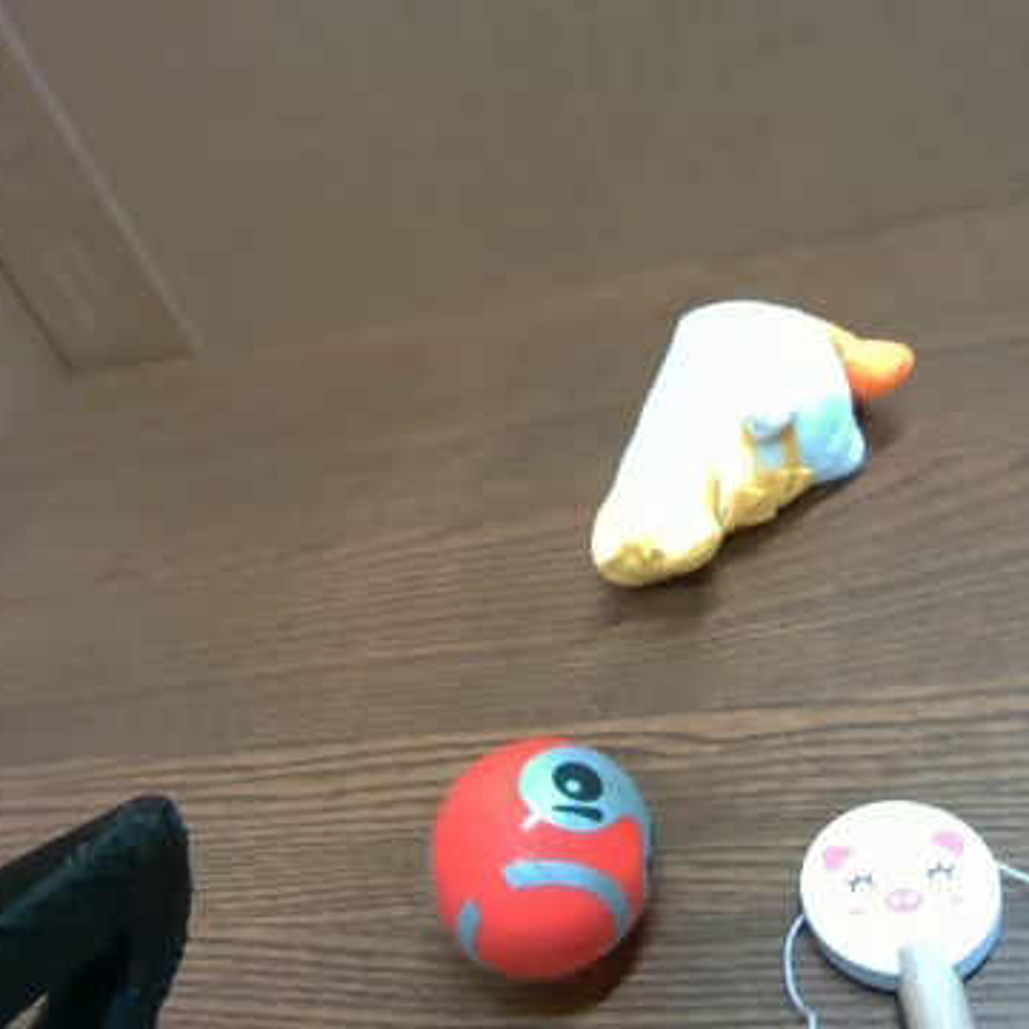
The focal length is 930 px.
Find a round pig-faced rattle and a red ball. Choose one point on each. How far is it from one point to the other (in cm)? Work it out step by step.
Round pig-faced rattle: at (901, 870), depth ≈ 24.0 cm
Red ball: at (544, 833), depth ≈ 22.1 cm
Difference in the image plane ≈ 9.2 cm
Depth difference = 24.0 - 22.1 = 1.9 cm
Total distance = √(difference in the image plane² + depth difference²) = √(9.2² + 1.9²) = 9.4 cm
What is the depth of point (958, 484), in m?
0.371
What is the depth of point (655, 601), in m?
0.357
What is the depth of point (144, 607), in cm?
43.2
